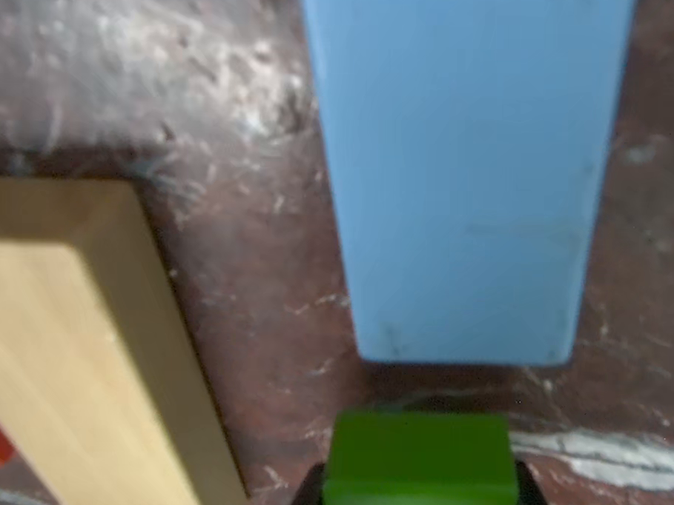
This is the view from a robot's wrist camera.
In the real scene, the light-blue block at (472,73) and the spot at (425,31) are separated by 0.2 inches, point to point.
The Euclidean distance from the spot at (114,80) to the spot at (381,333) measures 1.8 inches.
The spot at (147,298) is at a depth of 3.3 inches.
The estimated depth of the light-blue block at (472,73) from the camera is 1.7 inches.
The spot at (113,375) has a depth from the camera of 3.3 inches.
